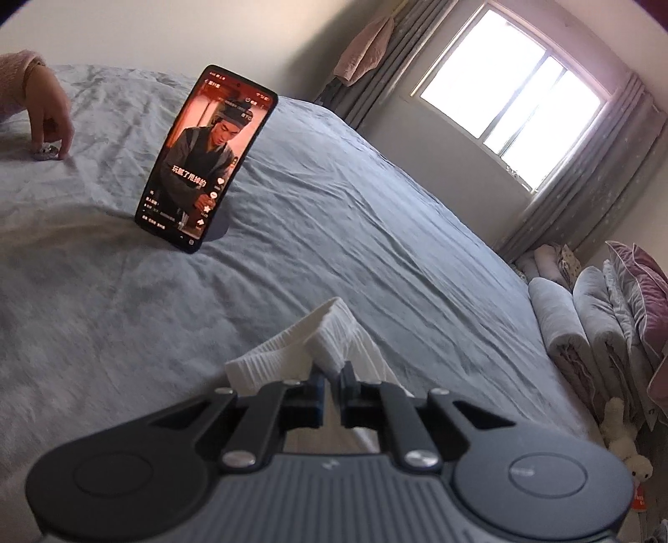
Compute the depth of the point at (150, 528) in camera coordinates. (Unit: metres) 0.035
farther from camera: the point at (544, 211) or the point at (563, 405)? point at (544, 211)
Order the point at (555, 333) and the point at (528, 133) by distance to the camera: which is closest? point at (555, 333)
